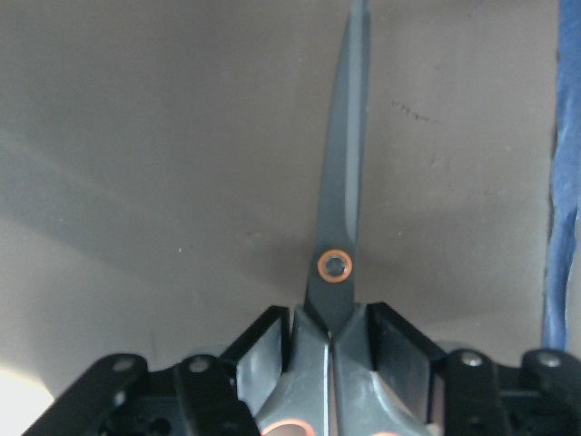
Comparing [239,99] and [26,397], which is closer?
[239,99]

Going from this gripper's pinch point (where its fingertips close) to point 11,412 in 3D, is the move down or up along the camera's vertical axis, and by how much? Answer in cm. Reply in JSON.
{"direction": "down", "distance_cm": 3.9}

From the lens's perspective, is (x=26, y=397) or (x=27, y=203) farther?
(x=26, y=397)

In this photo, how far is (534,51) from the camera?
0.136m

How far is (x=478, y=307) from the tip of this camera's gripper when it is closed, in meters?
0.057

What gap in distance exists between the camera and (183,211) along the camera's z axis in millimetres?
147

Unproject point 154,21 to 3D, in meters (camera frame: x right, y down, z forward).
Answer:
(-0.044, -0.060, 0.131)

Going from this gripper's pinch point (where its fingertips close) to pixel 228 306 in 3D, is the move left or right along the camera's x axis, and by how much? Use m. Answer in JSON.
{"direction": "left", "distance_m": 0.037}

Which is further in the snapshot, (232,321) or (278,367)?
(232,321)

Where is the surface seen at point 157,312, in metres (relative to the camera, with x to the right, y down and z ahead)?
(-0.052, 0.035, 0.157)

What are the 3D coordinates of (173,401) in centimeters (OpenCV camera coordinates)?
(-2.8, 4.2, 9.7)

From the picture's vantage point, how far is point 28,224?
14.7 cm

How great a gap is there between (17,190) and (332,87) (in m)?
0.112

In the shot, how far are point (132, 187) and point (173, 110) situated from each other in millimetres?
30

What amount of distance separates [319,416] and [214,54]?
11.6 centimetres

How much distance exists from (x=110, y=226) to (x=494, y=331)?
14.7cm

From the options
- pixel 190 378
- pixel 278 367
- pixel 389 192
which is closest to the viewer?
pixel 190 378

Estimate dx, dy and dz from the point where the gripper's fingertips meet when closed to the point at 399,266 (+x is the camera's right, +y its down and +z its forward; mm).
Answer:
(26, -20, -4)

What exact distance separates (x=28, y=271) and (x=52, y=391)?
5.0 centimetres

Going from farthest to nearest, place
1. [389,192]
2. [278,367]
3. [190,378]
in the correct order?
1. [389,192]
2. [278,367]
3. [190,378]

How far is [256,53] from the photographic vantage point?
134 mm

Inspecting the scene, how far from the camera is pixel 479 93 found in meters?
0.139

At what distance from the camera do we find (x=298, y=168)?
0.143m

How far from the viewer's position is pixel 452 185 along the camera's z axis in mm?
147

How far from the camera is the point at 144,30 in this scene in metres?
0.132

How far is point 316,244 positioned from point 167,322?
65mm

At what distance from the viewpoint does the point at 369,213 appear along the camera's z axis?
14.9 cm
